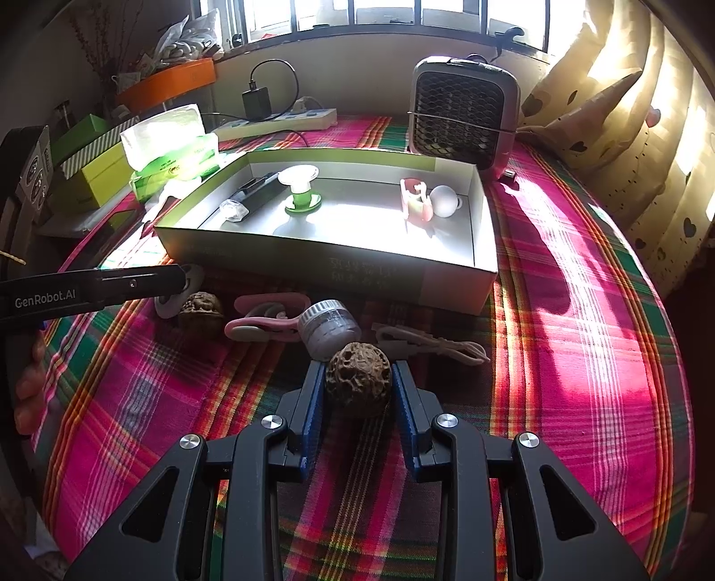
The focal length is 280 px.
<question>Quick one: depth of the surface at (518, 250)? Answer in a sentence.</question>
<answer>The distance from the camera to the surface at (518, 250) comes out to 19 centimetres.</answer>
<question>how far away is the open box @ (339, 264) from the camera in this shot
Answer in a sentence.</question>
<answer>In this image, the depth of the open box @ (339, 264) is roughly 14 centimetres.</answer>
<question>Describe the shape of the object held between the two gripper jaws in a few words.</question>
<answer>Round, with a bumpy surface</answer>
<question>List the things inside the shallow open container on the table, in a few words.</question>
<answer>Dark pen-like object, crumpled clear item, green-and-white item, pink item, white ball</answer>
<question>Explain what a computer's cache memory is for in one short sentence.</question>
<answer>It keeps frequently used data close to the processor so it can be accessed faster.</answer>
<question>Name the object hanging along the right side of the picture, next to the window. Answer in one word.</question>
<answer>Curtain</answer>
